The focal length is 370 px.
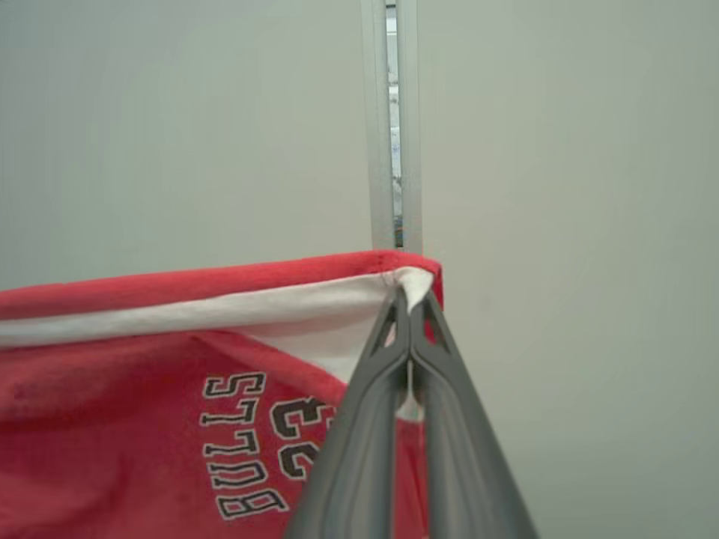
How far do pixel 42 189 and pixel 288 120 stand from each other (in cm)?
46.5

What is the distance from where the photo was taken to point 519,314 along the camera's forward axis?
0.557 meters

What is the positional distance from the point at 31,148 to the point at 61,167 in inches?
2.68

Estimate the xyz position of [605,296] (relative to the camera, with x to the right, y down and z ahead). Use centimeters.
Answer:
(37.3, 4.1, 52.3)

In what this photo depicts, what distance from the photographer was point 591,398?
54.4 centimetres

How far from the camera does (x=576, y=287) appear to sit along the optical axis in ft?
1.746

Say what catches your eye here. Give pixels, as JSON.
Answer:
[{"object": "garment", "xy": [69, 449]}]

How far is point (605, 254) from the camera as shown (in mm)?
517

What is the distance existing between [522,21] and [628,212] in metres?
0.320

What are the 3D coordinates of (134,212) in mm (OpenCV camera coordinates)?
(-376, -97, 656)

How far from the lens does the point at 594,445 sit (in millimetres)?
550

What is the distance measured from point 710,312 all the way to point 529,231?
0.293 metres

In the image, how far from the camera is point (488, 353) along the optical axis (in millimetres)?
577

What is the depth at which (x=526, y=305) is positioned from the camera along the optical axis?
1.815 ft

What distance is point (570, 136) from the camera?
0.510m

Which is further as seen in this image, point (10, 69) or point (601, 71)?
point (10, 69)

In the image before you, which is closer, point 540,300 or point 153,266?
point 540,300

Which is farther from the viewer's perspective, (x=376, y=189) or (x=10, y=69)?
(x=10, y=69)
